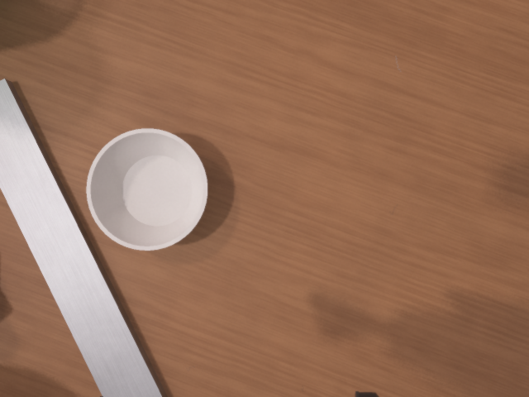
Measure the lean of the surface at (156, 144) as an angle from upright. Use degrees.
Around 30°.
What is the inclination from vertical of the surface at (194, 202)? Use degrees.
Around 32°.
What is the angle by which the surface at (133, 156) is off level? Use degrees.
Around 57°.
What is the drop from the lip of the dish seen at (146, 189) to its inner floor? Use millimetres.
Around 18mm.
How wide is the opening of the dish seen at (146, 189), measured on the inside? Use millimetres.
Around 58mm.
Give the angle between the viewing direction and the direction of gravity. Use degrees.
Around 2°.
